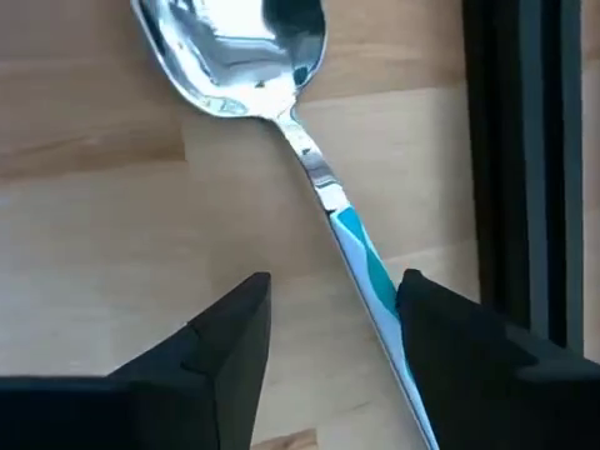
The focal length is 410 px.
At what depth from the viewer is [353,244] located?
0.354 feet

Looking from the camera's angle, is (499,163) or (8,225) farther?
(499,163)

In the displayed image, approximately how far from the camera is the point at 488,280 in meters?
0.126

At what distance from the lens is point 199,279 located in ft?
0.354

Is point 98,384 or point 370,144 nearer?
point 98,384

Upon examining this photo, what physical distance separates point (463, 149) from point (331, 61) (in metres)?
0.049

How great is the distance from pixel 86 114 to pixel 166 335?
0.058 m

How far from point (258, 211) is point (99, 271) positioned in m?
0.042

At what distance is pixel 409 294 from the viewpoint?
0.094 m

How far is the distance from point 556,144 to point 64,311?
0.450 ft

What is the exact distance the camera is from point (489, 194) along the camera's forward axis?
4.68 inches

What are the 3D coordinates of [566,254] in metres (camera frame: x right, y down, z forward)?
(0.080, 0.009, 0.119)

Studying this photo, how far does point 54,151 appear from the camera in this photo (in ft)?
0.310

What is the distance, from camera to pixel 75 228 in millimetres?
98

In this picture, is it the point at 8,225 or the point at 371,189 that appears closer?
the point at 8,225

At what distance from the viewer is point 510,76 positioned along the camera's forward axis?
10.6cm

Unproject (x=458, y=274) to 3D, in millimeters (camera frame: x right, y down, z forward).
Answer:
(51, 16, 130)
